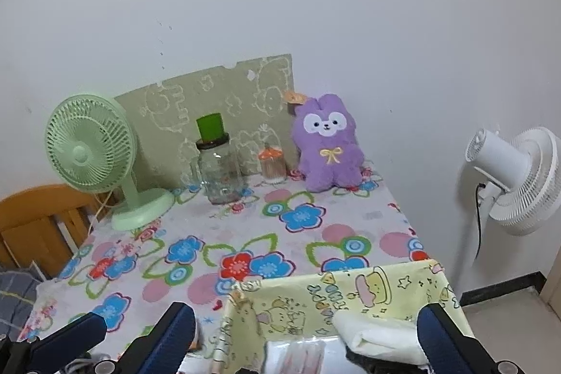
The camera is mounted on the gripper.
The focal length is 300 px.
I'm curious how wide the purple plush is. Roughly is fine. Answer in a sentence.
From the image, the width of the purple plush is estimated at 119 millimetres.
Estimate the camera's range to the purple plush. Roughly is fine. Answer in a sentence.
Relative to the camera, the purple plush sits at a depth of 585 millimetres.
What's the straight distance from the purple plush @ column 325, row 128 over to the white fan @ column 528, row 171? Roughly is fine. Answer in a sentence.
Taking depth into account, the purple plush @ column 325, row 128 and the white fan @ column 528, row 171 are 487 millimetres apart.
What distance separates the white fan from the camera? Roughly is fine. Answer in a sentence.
The picture puts the white fan at a depth of 541 millimetres.
